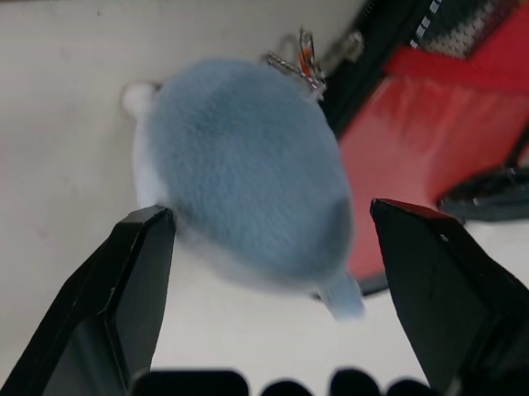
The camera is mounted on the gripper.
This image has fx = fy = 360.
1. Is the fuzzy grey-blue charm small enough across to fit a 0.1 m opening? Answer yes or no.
yes
